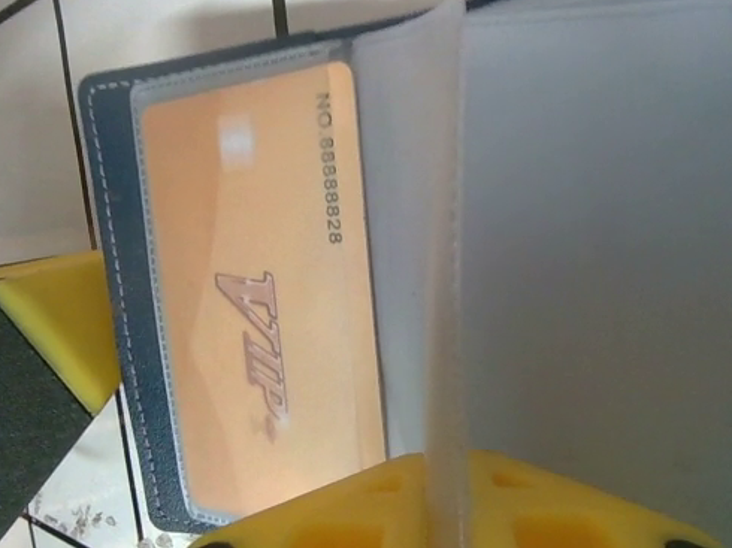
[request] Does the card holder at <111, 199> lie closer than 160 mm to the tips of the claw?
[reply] yes
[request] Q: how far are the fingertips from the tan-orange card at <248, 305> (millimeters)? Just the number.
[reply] 50
